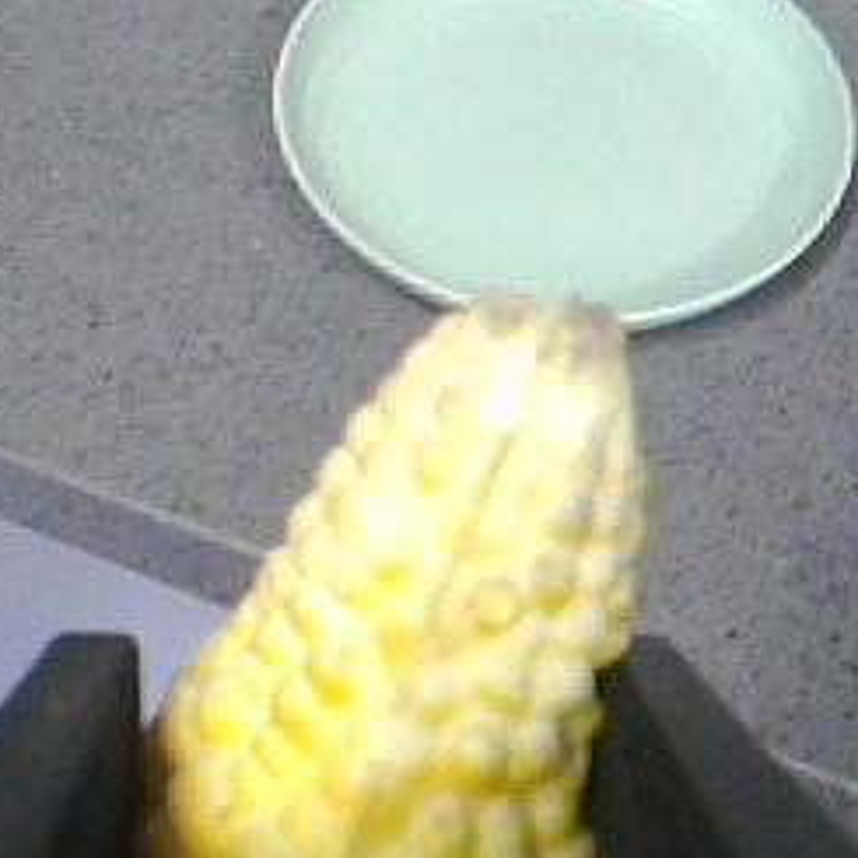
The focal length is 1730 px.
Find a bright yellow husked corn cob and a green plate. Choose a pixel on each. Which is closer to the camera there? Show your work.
Bright yellow husked corn cob: pixel (362, 856), depth ~ 10.1 cm
Green plate: pixel (534, 103), depth ~ 62.4 cm
Depths: 10.1 < 62.4
Closer: bright yellow husked corn cob
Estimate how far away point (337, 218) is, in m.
0.56
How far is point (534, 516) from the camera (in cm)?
11.1
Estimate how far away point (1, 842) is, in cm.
8.7
